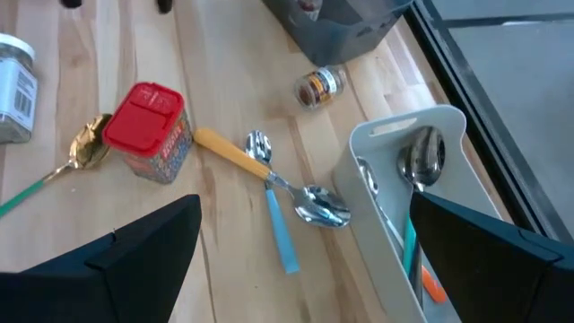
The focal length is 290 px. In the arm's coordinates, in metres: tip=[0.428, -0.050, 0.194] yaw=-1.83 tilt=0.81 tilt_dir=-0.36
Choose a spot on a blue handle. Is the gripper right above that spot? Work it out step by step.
Blue handle: pixel (285, 247)
Going straight down, the gripper lands at: (276, 265)
Gap right in the image ~ 0.008 m
Gap up in the image ~ 0.017 m
Image right, in the arm's axes = (cos(yaw), sin(yaw)) = (cos(-1.83), sin(-1.83)) = (-0.256, -0.967)
Image up, in the arm's axes = (-sin(yaw), cos(yaw)) = (0.967, -0.256)
Move = gap right * image right + gap up * image up = 0.008 * (-0.256, -0.967) + 0.017 * (0.967, -0.256) = (0.014, -0.012) m
New position = tip + move = (0.428, -0.050) + (0.014, -0.012) = (0.442, -0.062) m
Length of the move = sqrt(0.014**2 + (-0.012)**2) = 0.018 m
Lined up (within 0.02 m)? 0.018 < 0.02, so yes
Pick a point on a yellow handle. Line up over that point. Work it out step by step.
Yellow handle: pixel (208, 138)
Going straight down, the gripper lands at: (276, 265)
Gap right in the image ~ -0.078 m
Gap up in the image ~ 0.128 m
Image right, in the arm's axes = (cos(yaw), sin(yaw)) = (cos(-1.83), sin(-1.83)) = (-0.256, -0.967)
Image up, in the arm's axes = (-sin(yaw), cos(yaw)) = (0.967, -0.256)
Move = gap right * image right + gap up * image up = -0.078 * (-0.256, -0.967) + 0.128 * (0.967, -0.256) = (0.144, 0.043) m
New position = tip + move = (0.428, -0.050) + (0.144, 0.043) = (0.572, -0.007) m
Length of the move = sqrt(0.144**2 + 0.043**2) = 0.150 m
Lined up before the move (within 0.02 m)? 0.150 >= 0.02, so no
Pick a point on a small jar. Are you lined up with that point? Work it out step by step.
Small jar: pixel (319, 85)
Going straight down, the gripper lands at: (276, 265)
Gap right in the image ~ 0.044 m
Gap up in the image ~ 0.193 m
Image right, in the arm's axes = (cos(yaw), sin(yaw)) = (cos(-1.83), sin(-1.83)) = (-0.256, -0.967)
Image up, in the arm's axes = (-sin(yaw), cos(yaw)) = (0.967, -0.256)
Move = gap right * image right + gap up * image up = 0.044 * (-0.256, -0.967) + 0.193 * (0.967, -0.256) = (0.175, -0.092) m
New position = tip + move = (0.428, -0.050) + (0.175, -0.092) = (0.603, -0.142) m
Length of the move = sqrt(0.175**2 + (-0.092)**2) = 0.198 m
Lined up (within 0.02 m)? 0.198 >= 0.02, so no
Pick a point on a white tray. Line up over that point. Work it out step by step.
White tray: pixel (457, 187)
Going straight down, the gripper lands at: (276, 265)
Gap right in the image ~ 0.200 m
Gap up in the image ~ 0.081 m
Image right, in the arm's axes = (cos(yaw), sin(yaw)) = (cos(-1.83), sin(-1.83)) = (-0.256, -0.967)
Image up, in the arm's axes = (-sin(yaw), cos(yaw)) = (0.967, -0.256)
Move = gap right * image right + gap up * image up = 0.200 * (-0.256, -0.967) + 0.081 * (0.967, -0.256) = (0.027, -0.214) m
New position = tip + move = (0.428, -0.050) + (0.027, -0.214) = (0.455, -0.264) m
Length of the move = sqrt(0.027**2 + (-0.214)**2) = 0.216 m
Lined up before the move (within 0.02 m)? 0.216 >= 0.02, so no
